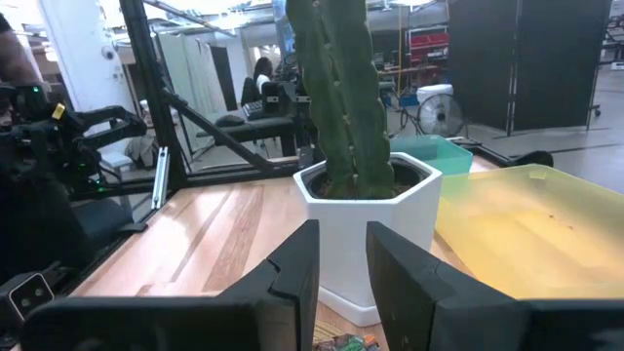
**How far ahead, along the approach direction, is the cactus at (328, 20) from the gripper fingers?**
around 18.4 centimetres

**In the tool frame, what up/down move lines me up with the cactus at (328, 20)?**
up: 8.5 centimetres

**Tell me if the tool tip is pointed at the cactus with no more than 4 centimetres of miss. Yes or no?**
no

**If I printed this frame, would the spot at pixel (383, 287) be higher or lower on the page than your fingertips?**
lower

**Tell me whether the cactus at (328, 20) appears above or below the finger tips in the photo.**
above

